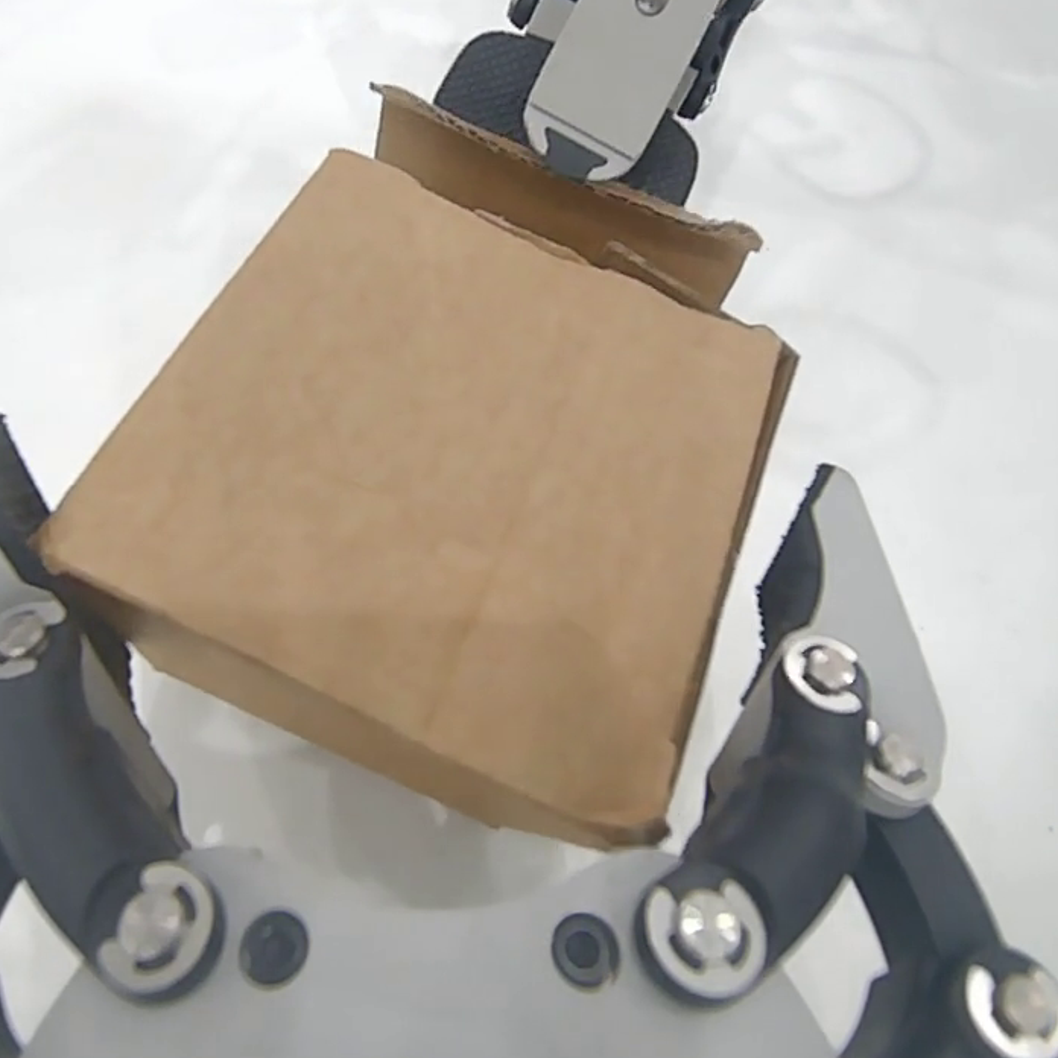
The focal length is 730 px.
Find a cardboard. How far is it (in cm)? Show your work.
Position in the image: (432, 493)
Opposite edges: (177, 351), (731, 571)
Apparent span = √((731 − 177)² + (571 − 351)²) = 596 px
True span ≈ 8.5 cm
Depth = focal length × true span / apparent span = 730 × 8.5 / 596 = 10.4 cm
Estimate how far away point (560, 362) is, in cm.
11.1
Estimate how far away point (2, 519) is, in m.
0.09
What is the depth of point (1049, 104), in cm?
29.1
